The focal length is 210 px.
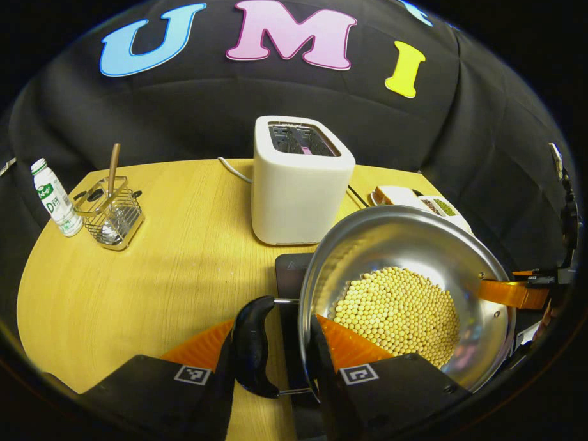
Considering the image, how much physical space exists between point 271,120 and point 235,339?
36.4 cm

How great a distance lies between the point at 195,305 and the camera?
233 mm

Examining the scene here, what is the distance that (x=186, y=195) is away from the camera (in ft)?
1.32

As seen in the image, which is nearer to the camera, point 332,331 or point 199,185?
point 332,331

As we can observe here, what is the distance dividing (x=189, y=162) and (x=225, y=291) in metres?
0.44

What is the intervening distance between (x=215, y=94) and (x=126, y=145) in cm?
34.2

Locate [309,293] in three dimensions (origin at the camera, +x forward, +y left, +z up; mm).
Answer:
(125, -10, -53)

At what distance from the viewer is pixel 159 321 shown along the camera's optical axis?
199mm

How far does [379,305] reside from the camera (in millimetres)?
189

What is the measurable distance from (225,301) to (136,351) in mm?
162

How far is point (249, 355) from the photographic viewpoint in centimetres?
8.8

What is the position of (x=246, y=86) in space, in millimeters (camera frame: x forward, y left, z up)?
(456, 125, 432)

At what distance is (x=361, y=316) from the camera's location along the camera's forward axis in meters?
0.18

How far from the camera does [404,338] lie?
15.7 cm

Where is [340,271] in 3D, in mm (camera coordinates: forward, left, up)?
(199, -47, -58)

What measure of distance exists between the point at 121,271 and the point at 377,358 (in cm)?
35.6

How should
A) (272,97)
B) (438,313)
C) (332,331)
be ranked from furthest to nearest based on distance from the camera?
(272,97) > (438,313) > (332,331)

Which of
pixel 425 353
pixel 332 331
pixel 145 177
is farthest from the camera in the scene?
pixel 145 177

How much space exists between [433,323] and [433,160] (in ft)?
2.94

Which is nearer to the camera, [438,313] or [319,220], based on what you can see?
[438,313]

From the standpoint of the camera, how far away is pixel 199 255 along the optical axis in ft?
0.97

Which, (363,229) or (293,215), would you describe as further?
(293,215)

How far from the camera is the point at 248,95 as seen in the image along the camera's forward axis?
481mm
